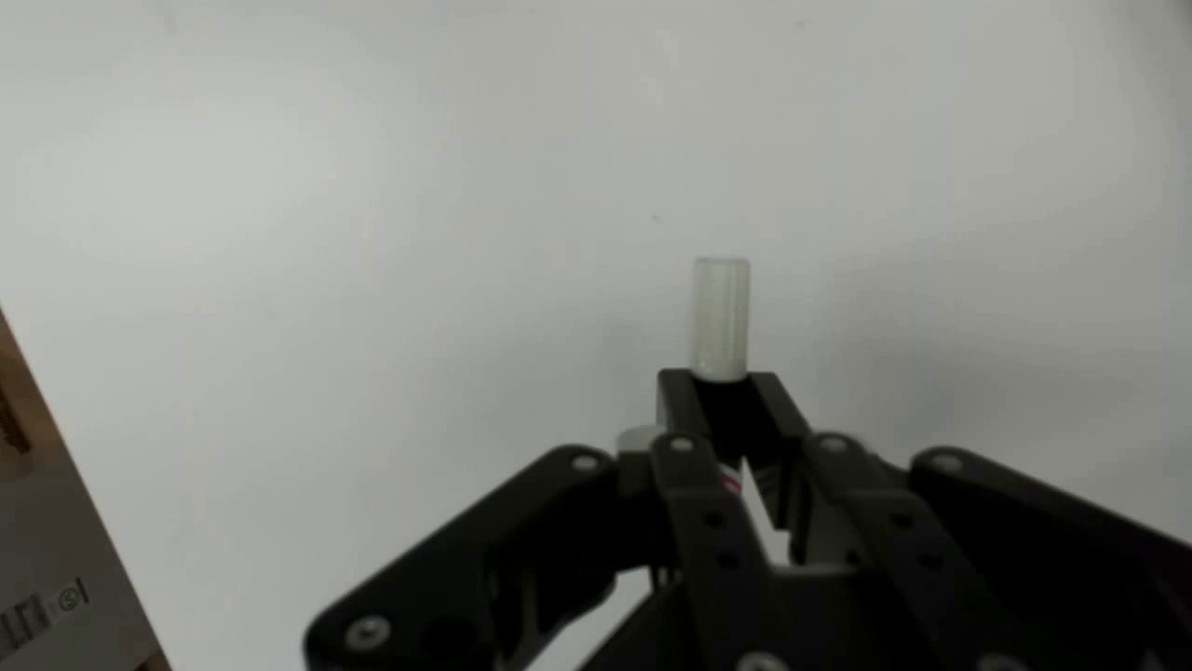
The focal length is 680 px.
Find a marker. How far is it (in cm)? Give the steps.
Location: (720, 320)
Opposite edges: (691, 319), (749, 321)
Span in pixels = sqrt((749 - 691)^2 + (321 - 319)^2) = 58 px
Real span: about 1.5 cm
Distance from the camera = focal length * real span / span in pixels = 680 * 1.5 / 58 = 17.6 cm
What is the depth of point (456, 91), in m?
0.253
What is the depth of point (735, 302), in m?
0.180
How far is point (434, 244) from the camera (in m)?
0.268
